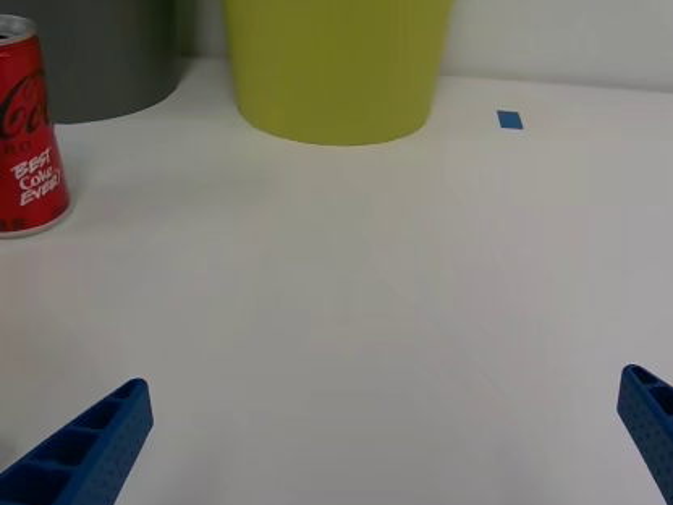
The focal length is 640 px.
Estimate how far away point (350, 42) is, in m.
0.416
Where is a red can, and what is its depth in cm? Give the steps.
Pixel: (33, 190)
Opposite edges: (34, 26), (34, 232)
Apparent size = 232 - 26 = 206 px
Real size ~ 10.5 cm
Distance from the camera = focal length * real size / apparent size = 640 * 10.5 / 206 = 32.6 cm
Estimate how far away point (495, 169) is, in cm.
44.8
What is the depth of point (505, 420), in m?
0.254
